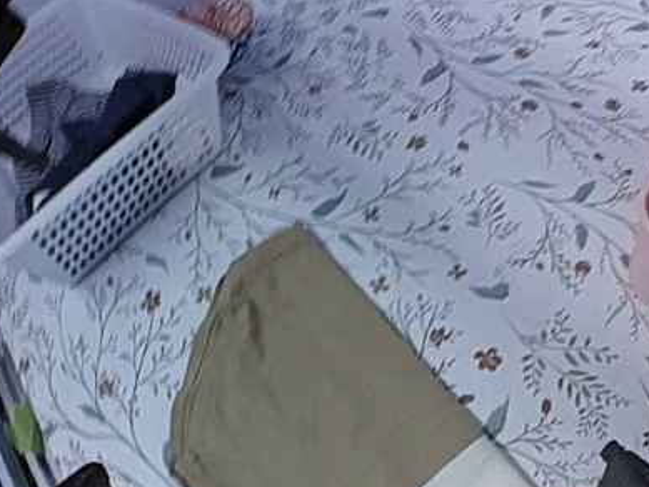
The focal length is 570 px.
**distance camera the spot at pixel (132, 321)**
0.427 m.

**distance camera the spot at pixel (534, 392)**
0.323 m.

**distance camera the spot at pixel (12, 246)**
0.358 m.

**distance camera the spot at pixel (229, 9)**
0.579 m.

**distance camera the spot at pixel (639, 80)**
0.440 m.

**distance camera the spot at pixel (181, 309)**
0.422 m.

